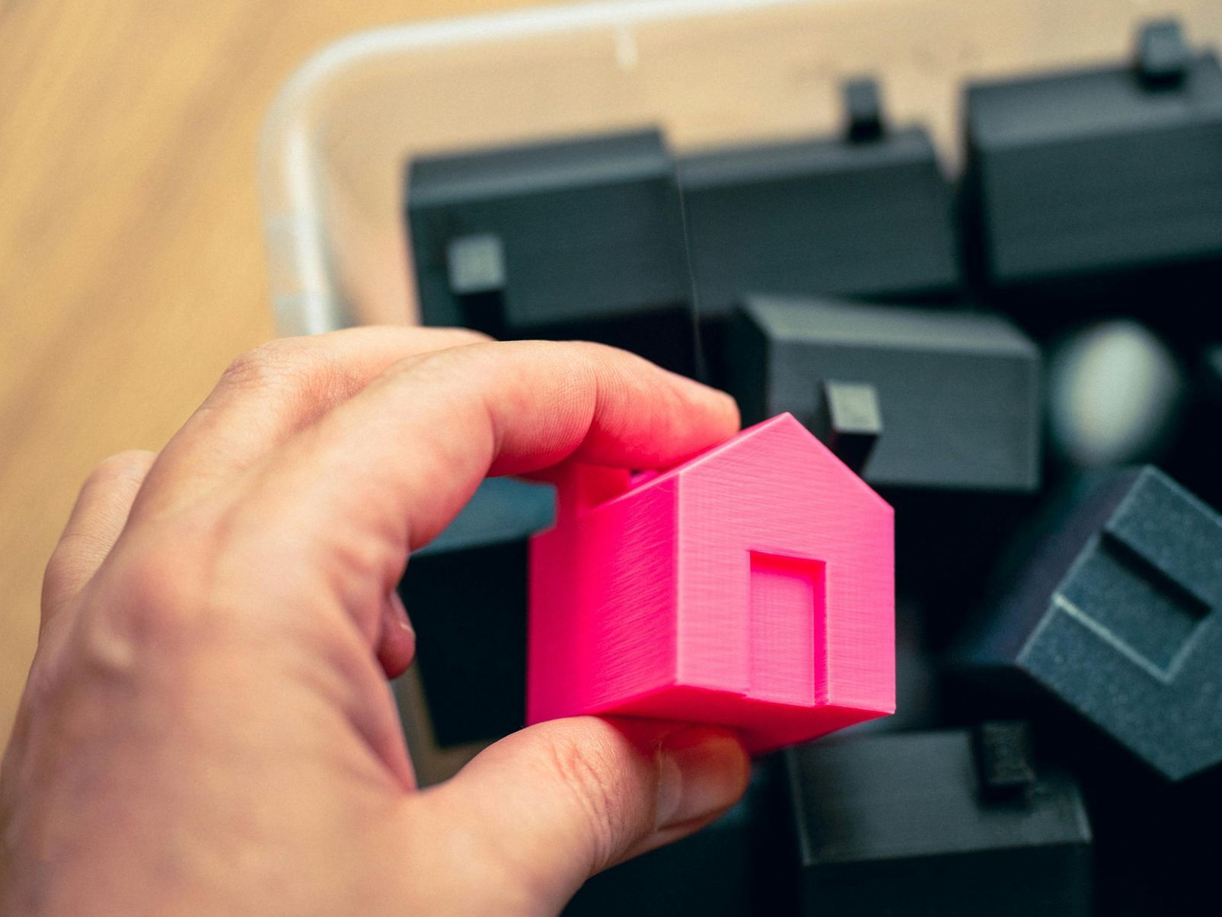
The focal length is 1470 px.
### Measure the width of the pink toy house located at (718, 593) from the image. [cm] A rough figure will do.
approximately 4cm

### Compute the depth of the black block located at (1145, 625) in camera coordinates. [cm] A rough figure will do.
approximately 22cm

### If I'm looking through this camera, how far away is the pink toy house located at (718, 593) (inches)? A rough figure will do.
approximately 7in

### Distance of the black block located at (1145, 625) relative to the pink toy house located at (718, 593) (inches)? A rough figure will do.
approximately 3in

